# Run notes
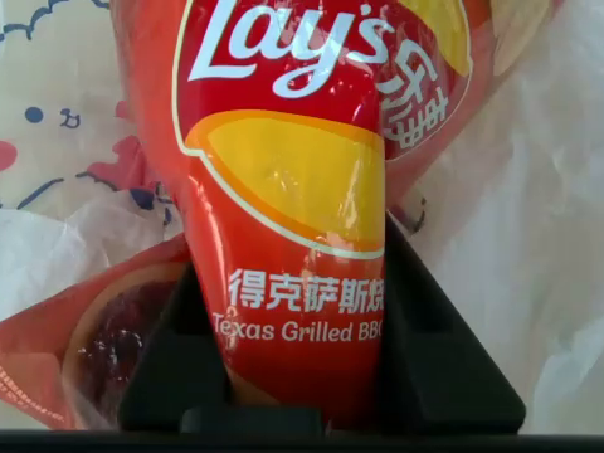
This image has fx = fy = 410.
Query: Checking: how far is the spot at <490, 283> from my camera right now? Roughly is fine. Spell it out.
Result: one hundred seventy-six millimetres
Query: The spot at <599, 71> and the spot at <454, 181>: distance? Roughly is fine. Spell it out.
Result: sixty-two millimetres
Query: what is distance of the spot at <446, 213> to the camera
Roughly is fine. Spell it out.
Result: one hundred eighty millimetres
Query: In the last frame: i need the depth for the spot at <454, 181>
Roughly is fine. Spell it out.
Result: one hundred eighty millimetres
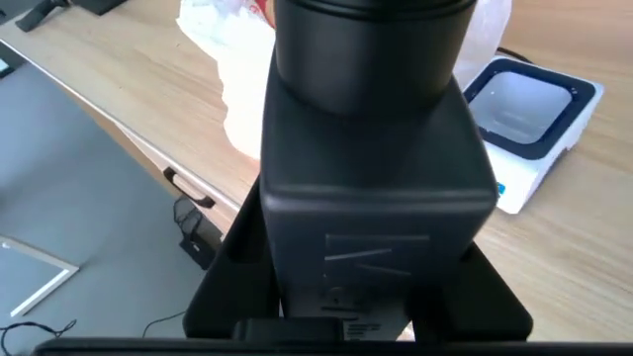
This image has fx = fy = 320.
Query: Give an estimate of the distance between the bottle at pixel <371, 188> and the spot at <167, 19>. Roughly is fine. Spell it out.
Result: seven hundred ninety-two millimetres
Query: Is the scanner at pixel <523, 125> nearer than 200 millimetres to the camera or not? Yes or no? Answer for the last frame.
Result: no
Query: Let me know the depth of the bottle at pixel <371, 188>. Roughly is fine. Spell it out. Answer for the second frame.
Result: fifty-three millimetres
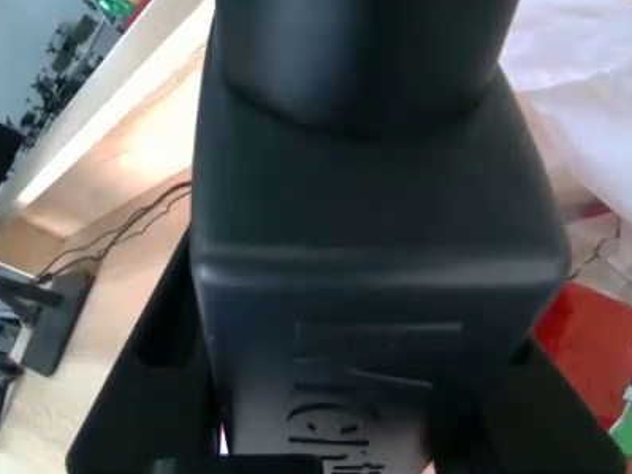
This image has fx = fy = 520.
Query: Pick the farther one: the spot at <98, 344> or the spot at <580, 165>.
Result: the spot at <98, 344>
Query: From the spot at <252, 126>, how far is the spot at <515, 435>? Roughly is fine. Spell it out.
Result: fifty-five millimetres
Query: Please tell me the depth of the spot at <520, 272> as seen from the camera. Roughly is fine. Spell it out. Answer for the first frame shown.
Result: one hundred seventy-four millimetres
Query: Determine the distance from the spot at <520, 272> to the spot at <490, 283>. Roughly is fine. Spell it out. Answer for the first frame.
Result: twelve millimetres
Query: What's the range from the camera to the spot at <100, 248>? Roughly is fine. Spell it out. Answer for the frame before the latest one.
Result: one thousand five hundred twenty-seven millimetres
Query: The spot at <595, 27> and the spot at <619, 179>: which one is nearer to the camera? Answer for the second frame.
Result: the spot at <619, 179>
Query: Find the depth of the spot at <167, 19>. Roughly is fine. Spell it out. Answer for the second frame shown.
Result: six hundred ninety millimetres
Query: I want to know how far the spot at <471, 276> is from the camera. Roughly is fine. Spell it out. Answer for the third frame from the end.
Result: one hundred seventy-eight millimetres
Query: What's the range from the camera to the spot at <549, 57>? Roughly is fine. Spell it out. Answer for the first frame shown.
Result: one hundred sixty-three millimetres
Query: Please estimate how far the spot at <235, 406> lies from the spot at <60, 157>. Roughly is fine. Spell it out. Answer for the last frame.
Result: five hundred sixty-six millimetres
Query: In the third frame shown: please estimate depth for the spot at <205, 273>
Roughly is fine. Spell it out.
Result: fifty-one millimetres
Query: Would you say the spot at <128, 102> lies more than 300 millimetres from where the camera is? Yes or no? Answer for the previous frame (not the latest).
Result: yes
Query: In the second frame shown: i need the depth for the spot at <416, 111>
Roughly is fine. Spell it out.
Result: sixty-one millimetres
